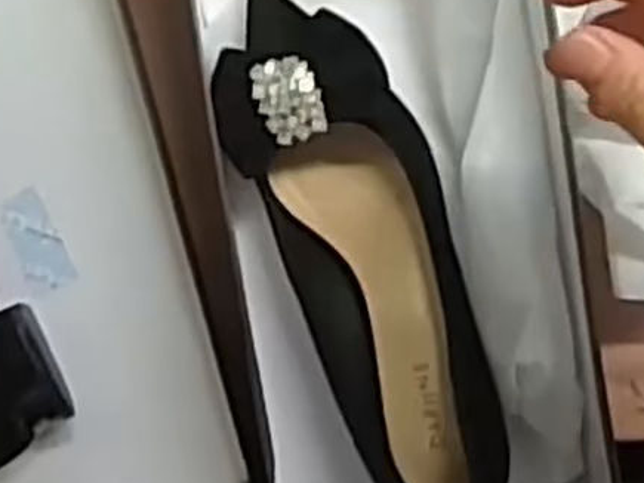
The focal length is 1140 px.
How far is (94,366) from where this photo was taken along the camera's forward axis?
22.46 inches

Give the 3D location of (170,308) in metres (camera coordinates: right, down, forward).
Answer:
(-0.075, 0.034, 0.576)

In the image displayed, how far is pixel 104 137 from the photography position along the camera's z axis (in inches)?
22.55

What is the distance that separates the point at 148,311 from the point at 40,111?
111mm

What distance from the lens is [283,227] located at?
1.723 ft

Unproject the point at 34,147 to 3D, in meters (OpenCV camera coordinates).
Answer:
(-0.140, -0.046, 0.568)

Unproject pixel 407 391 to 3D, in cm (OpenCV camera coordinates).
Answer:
(3.9, 6.8, 51.7)

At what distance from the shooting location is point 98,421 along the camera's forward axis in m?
0.572

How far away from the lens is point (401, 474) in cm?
51.3

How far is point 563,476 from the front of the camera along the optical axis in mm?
521

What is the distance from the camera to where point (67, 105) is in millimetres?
569

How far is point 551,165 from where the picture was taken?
0.509 m

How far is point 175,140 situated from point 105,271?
7.4 cm

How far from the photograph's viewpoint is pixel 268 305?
563 mm
